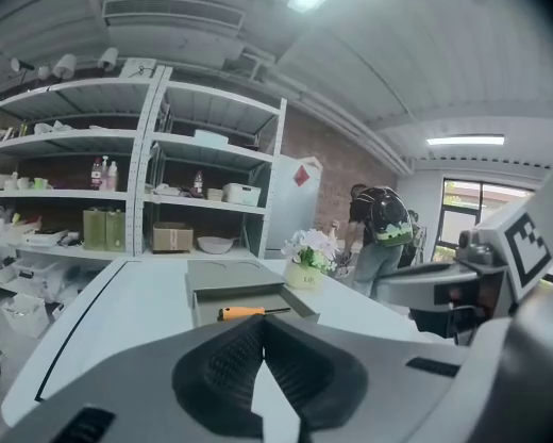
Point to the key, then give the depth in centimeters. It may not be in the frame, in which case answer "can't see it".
can't see it
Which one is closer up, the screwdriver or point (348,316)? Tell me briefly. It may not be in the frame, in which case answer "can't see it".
The screwdriver is closer to the camera.
